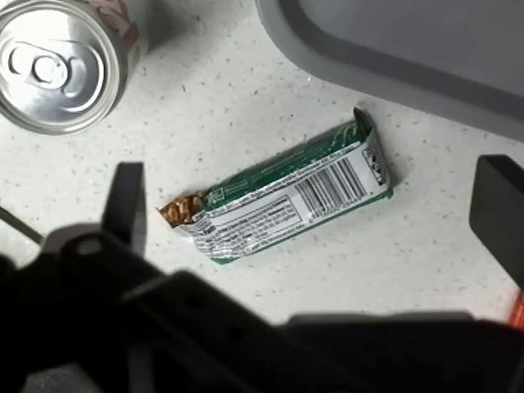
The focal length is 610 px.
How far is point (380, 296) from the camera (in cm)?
37.4
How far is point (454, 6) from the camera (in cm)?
30.7
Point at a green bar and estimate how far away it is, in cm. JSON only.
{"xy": [290, 196], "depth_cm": 33.0}
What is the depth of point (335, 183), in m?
0.325
